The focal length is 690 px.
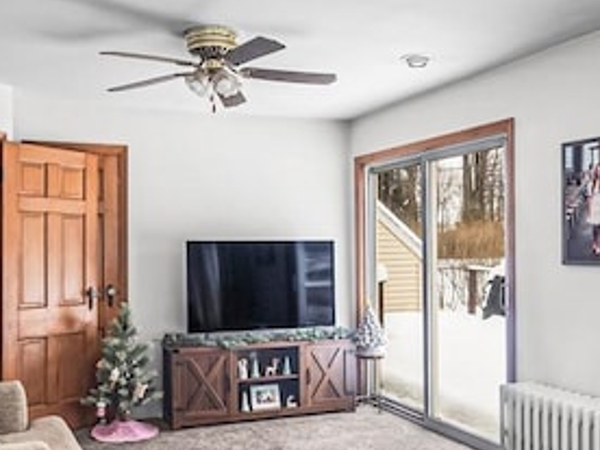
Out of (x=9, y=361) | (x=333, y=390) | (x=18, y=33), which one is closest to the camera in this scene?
(x=18, y=33)

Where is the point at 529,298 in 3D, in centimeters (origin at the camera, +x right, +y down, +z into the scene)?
(136, 44, 418)

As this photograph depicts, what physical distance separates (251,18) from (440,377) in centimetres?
305

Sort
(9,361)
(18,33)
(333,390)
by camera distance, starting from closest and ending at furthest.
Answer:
1. (18,33)
2. (9,361)
3. (333,390)

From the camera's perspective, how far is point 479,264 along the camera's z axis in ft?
15.6

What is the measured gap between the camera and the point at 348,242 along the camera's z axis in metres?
6.22

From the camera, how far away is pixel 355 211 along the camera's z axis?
20.1ft

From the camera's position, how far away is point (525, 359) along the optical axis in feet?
13.8

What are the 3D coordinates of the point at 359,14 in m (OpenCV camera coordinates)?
(0.28, -1.02, 3.35)

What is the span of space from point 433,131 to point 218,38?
217 cm

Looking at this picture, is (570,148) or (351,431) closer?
(570,148)

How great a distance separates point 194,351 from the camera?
16.9 ft

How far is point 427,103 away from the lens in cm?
515

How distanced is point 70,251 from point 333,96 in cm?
226

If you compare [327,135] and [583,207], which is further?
[327,135]

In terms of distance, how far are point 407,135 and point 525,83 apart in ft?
4.29

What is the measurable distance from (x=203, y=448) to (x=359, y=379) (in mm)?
1805

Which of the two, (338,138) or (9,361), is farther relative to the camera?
(338,138)

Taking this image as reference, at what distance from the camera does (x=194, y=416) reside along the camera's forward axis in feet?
16.8

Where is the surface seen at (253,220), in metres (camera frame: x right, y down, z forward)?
(-0.41, -0.04, 5.89)

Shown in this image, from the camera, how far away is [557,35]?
3.77 m

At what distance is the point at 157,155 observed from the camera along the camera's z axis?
554 centimetres

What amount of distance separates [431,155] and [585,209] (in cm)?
158
